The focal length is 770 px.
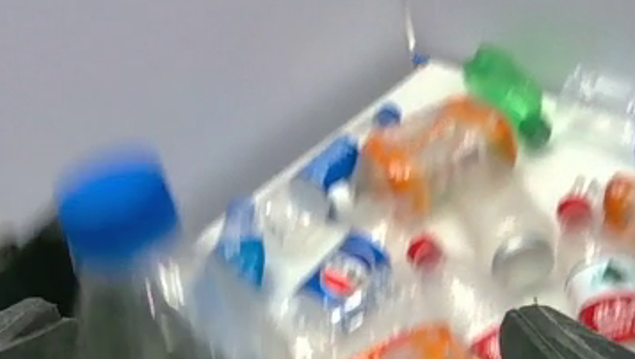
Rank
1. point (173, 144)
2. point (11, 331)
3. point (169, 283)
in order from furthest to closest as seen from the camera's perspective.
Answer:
1. point (173, 144)
2. point (169, 283)
3. point (11, 331)

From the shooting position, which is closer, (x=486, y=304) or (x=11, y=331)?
(x=11, y=331)

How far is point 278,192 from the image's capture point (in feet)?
2.753

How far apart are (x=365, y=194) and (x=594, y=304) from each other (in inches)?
10.87

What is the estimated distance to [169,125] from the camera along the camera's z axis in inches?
33.66

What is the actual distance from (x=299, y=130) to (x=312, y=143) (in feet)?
0.100

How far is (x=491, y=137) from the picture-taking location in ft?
2.573

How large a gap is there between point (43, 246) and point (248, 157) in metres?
0.687

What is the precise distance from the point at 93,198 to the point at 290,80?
2.533 feet

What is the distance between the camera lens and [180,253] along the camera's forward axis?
0.656ft

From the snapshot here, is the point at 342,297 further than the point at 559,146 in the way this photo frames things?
No

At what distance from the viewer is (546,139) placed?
0.838 m

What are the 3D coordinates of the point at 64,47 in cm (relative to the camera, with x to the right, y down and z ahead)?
(-24.3, -12.7, 74.2)

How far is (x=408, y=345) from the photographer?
2.004 ft

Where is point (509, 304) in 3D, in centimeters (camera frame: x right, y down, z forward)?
(16.2, 10.6, 65.1)

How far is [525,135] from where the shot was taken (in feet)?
2.731

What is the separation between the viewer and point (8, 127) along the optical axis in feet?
2.392

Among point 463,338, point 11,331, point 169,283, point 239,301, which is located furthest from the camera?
point 463,338

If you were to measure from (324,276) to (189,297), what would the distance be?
514 mm

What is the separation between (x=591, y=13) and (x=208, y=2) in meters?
0.400

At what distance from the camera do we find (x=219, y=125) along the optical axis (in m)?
0.902

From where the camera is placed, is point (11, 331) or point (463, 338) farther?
point (463, 338)

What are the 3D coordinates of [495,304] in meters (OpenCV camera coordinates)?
(0.148, 0.105, 0.644)
